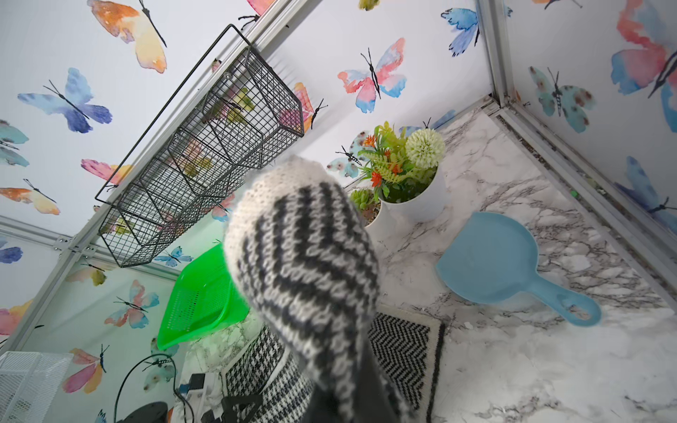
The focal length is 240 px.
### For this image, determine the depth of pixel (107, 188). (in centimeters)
Approx. 59.7 cm

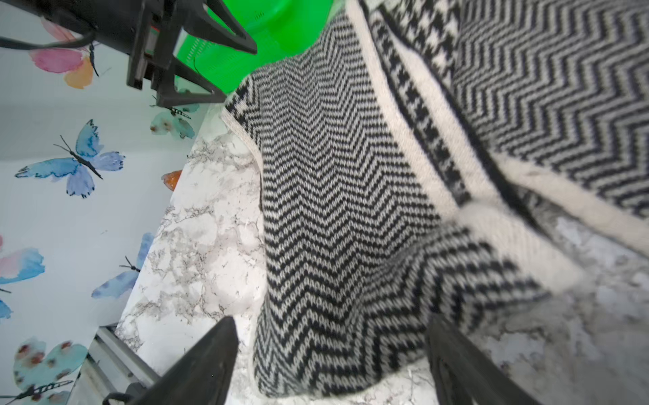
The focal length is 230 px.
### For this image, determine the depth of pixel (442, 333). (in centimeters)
Approx. 8.8 cm

